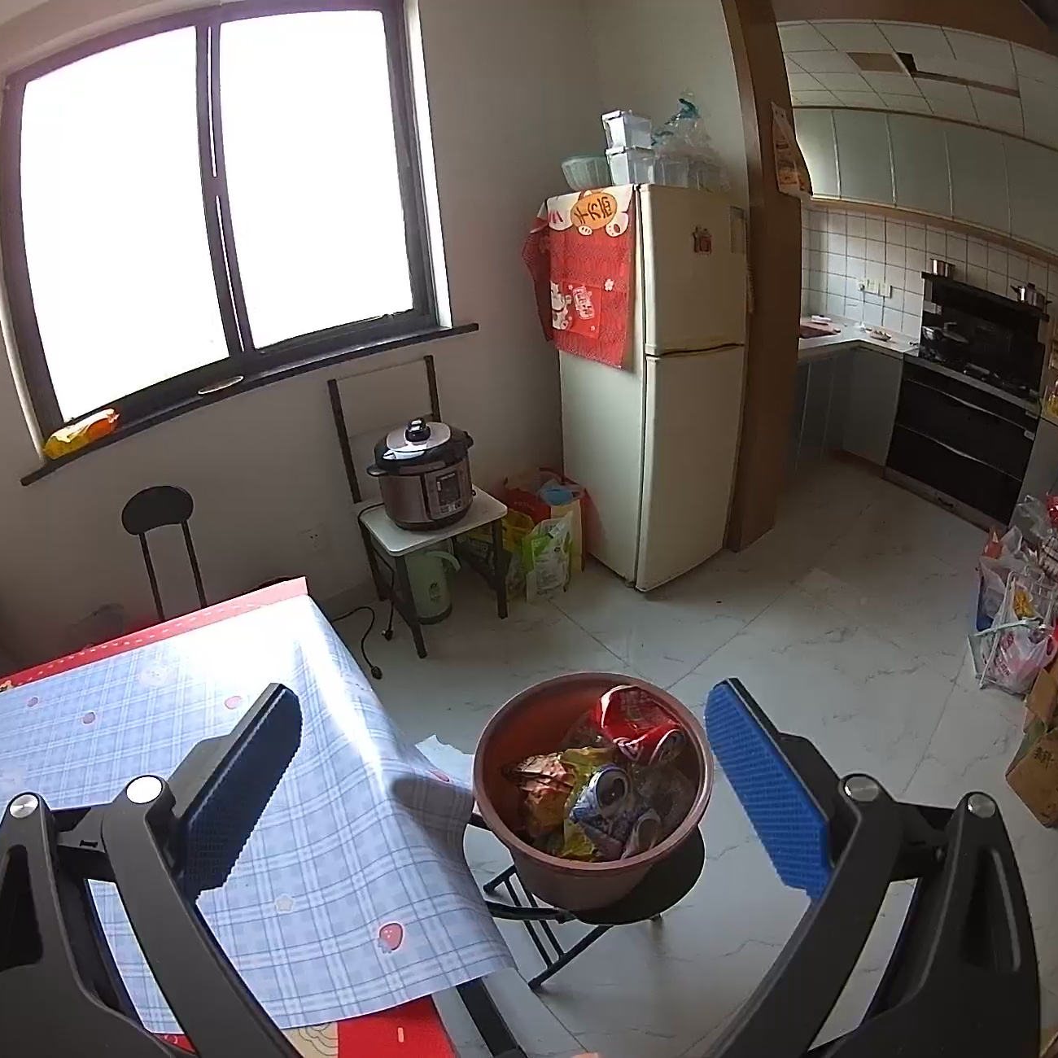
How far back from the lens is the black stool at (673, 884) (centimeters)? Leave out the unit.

56.8

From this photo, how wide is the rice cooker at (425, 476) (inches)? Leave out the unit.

11.3

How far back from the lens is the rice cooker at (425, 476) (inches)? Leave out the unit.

52.7

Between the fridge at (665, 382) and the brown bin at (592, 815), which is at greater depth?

fridge

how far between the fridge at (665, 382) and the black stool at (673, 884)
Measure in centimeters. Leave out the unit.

126.1

